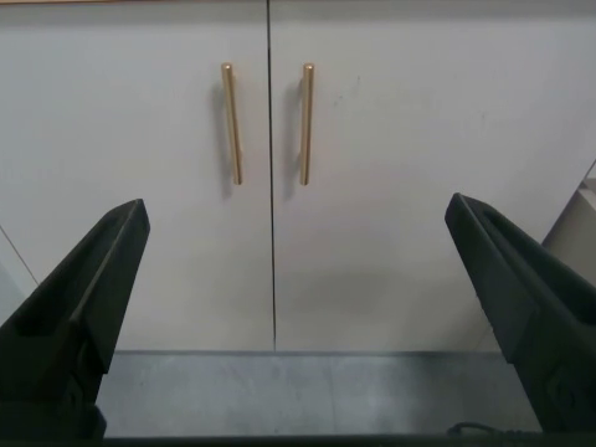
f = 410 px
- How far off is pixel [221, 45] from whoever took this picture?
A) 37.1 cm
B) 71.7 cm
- A
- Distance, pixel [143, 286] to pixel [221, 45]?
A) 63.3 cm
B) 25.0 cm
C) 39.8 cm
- C
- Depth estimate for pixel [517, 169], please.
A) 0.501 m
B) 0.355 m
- A
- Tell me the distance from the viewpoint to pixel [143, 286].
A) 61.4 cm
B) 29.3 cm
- A
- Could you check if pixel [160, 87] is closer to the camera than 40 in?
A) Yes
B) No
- A
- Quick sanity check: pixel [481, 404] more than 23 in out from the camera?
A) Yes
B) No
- A
